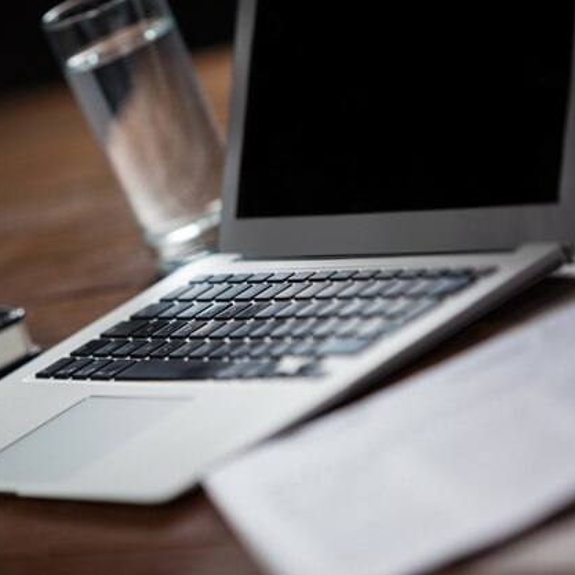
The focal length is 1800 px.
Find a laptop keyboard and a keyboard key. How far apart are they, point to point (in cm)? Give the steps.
Laptop keyboard: pixel (259, 326), depth: about 91.0 cm
Keyboard key: pixel (171, 370), depth: about 90.7 cm
Difference across the image: about 5.0 cm
Depth difference = 91.0 - 90.7 = 0.3 cm
Total distance = sqrt(difference across the image^2 + depth difference^2) = sqrt(5.0^2 + 0.3^2) = 5.0 cm
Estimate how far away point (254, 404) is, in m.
0.829
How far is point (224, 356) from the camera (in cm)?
89.4
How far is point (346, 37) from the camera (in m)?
1.006
